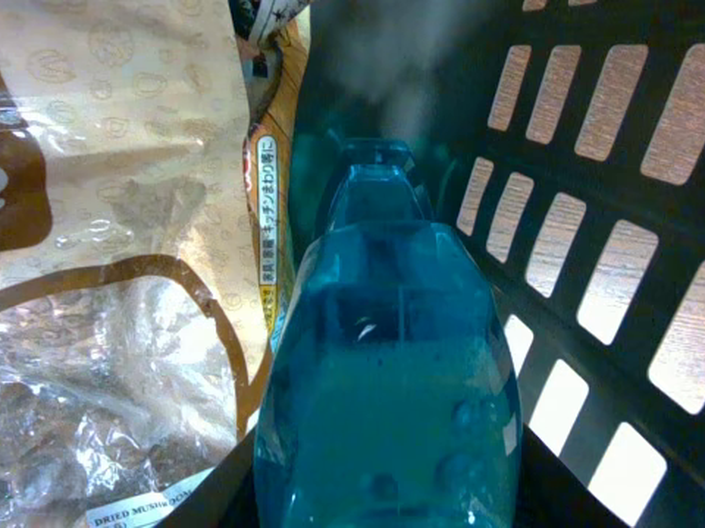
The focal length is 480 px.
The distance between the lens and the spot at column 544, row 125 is 13.2 cm.
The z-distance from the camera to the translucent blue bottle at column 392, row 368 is 6.5 cm.
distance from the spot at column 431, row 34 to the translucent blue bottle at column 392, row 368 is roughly 13.5 cm
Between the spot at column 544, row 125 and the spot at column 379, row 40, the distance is 6.5 cm.
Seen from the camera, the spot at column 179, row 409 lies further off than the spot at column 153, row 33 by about 5.5 cm.
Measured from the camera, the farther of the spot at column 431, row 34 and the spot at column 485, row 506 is the spot at column 431, row 34.
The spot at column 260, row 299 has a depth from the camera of 14.3 cm.
